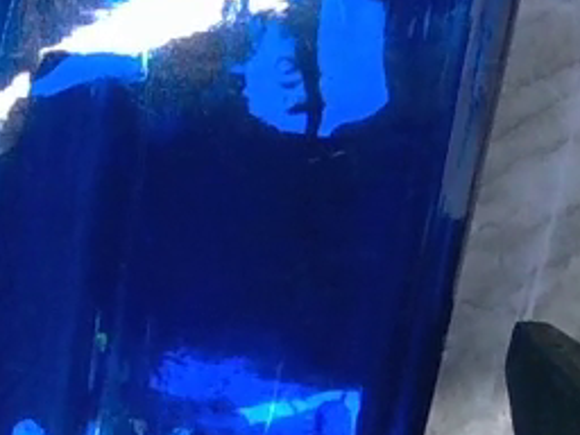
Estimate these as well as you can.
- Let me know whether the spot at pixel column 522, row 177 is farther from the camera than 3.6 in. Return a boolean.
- True
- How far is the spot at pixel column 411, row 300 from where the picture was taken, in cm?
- 11.5 cm.
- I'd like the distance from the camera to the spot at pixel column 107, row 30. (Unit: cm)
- 11.0 cm.
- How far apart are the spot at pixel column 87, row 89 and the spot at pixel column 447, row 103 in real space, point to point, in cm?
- 4.1 cm.
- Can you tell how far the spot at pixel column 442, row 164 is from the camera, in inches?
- 4.4 in.
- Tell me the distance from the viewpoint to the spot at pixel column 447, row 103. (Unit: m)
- 0.110 m.
